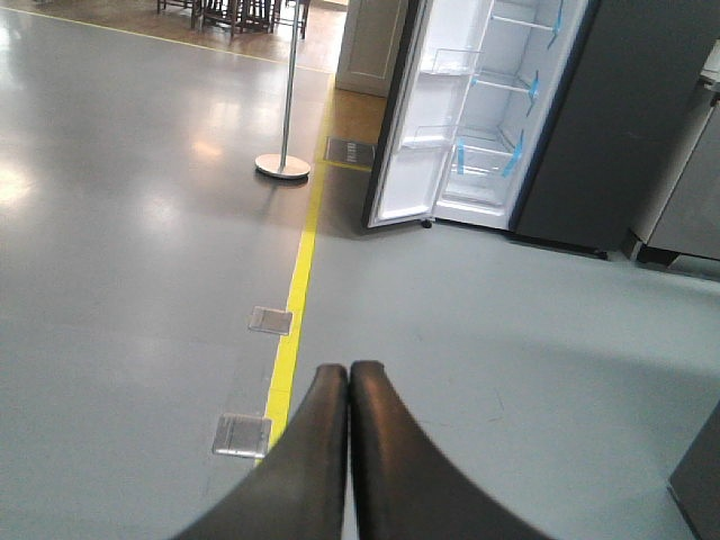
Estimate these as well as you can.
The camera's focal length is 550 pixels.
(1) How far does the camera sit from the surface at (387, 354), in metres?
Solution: I'd estimate 1.61 m.
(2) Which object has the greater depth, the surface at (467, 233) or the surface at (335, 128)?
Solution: That would be the surface at (335, 128).
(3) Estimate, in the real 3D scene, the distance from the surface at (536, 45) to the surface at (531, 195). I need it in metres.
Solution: It's about 0.67 m.
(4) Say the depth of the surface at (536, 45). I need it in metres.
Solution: Close to 2.47 m.
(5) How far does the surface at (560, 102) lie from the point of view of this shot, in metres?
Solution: Somewhere near 2.23 m.
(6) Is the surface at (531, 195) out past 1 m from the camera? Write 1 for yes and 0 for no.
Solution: 1
